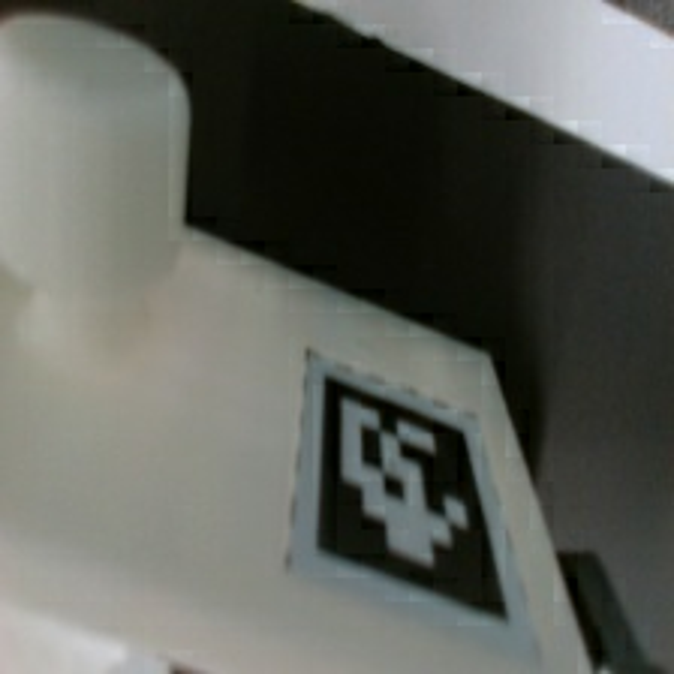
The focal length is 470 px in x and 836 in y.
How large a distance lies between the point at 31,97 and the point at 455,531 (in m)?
0.048

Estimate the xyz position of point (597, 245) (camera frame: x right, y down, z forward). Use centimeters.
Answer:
(4.2, -0.8, 7.9)

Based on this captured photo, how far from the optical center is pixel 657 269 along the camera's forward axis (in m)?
0.080

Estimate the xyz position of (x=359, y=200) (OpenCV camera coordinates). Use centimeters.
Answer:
(0.3, -1.2, 7.7)

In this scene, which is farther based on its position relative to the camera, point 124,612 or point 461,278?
point 461,278

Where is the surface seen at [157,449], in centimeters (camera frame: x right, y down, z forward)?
(-1.8, 0.7, 4.7)

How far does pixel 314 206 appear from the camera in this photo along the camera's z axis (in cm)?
7.7

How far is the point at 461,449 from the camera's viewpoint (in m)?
0.063

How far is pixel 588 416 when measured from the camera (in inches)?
3.39

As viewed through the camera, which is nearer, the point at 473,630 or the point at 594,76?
the point at 473,630

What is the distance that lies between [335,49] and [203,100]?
0.021 meters

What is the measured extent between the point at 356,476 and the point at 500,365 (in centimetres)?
4.0

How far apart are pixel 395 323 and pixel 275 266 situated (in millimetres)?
20

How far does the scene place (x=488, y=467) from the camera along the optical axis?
0.205ft

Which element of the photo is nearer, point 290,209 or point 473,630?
point 473,630

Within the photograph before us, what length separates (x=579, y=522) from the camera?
92 mm

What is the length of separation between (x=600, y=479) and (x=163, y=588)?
0.264ft

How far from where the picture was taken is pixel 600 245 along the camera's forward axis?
0.258ft

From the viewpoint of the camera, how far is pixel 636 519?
91mm

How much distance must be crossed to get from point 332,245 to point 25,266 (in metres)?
0.044

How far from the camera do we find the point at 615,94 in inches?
2.82
